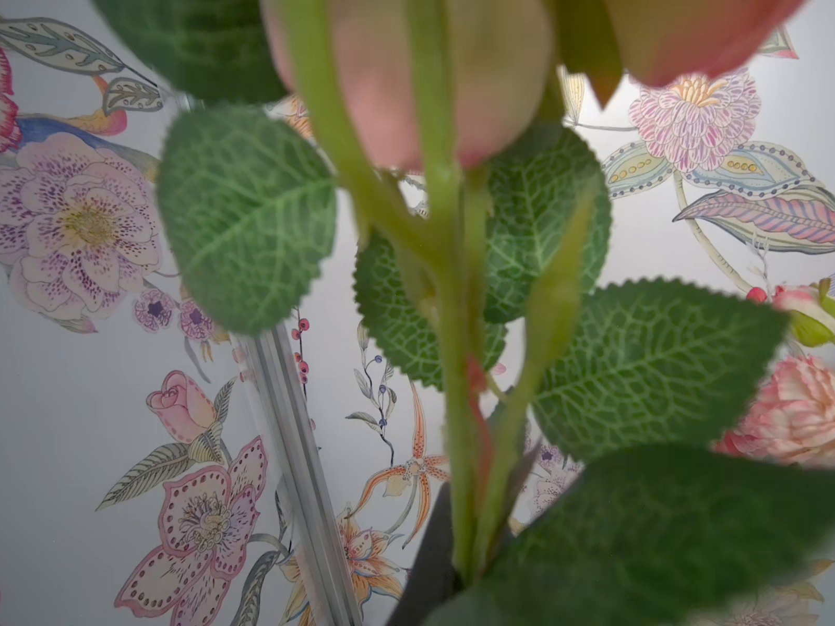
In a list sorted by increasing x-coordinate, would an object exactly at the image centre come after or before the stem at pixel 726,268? Before
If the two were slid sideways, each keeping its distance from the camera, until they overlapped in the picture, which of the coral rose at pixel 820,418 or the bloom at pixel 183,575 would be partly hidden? The bloom
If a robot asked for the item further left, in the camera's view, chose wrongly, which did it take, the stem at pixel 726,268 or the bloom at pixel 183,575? The stem
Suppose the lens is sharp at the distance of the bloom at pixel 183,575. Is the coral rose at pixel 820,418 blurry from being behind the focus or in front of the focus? In front of the focus
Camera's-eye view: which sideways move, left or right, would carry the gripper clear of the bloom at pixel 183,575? Right
